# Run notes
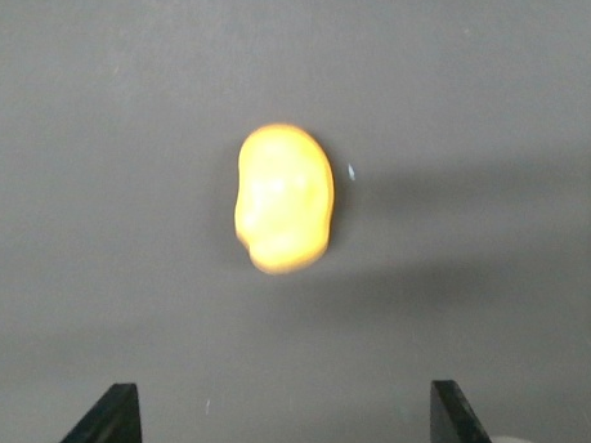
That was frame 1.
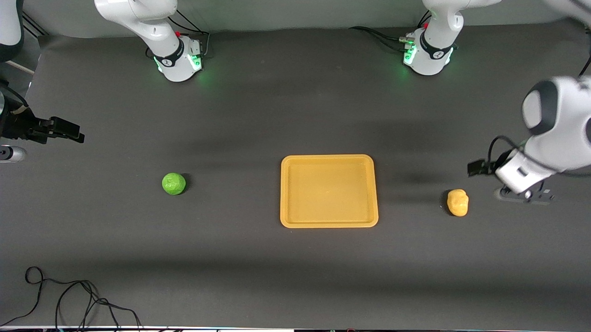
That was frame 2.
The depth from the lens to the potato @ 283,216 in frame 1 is 12 inches.
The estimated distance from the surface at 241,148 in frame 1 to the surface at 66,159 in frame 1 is 5 inches.
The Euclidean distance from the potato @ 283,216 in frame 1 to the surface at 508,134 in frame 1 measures 7 inches.
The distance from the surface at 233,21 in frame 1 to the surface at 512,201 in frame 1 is 9 inches.
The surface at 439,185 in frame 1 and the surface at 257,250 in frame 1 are 5 inches apart.
